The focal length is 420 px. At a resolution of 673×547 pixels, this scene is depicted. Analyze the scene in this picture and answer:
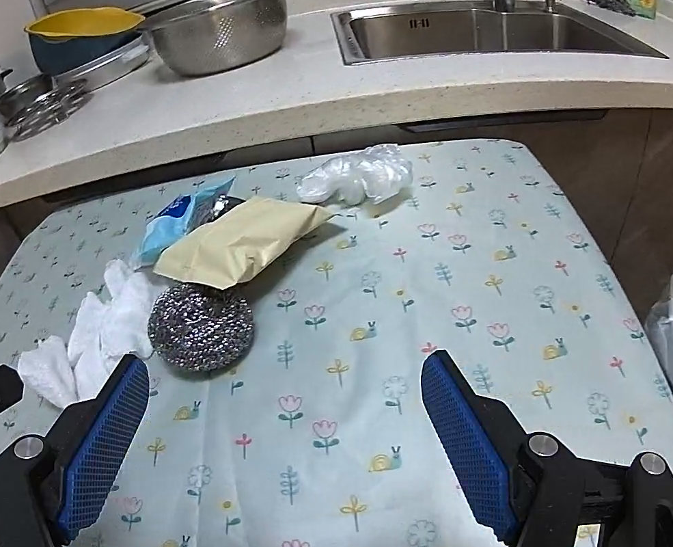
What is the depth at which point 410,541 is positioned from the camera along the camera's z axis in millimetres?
194

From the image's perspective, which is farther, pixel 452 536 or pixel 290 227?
pixel 290 227

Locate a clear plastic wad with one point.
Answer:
[361,178]

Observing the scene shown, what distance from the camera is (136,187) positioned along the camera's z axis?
521 millimetres

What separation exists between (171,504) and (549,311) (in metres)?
0.289

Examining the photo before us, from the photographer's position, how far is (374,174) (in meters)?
0.368

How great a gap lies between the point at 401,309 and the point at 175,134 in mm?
339

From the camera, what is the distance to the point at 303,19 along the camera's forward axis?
80.2 cm

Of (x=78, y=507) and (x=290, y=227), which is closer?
(x=78, y=507)

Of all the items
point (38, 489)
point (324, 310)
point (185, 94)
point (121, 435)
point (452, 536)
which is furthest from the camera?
point (185, 94)

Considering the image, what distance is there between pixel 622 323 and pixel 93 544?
15.61 inches

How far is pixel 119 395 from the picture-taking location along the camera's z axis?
9.1cm

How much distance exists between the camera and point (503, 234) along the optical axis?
349 mm

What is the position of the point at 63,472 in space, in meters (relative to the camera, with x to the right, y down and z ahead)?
(-0.053, 0.041, 0.065)

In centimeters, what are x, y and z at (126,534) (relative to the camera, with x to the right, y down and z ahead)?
(-12.6, 16.8, 20.6)

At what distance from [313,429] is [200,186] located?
34.7 cm

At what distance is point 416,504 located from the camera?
20.9 centimetres

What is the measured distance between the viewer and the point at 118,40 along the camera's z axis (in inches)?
27.56
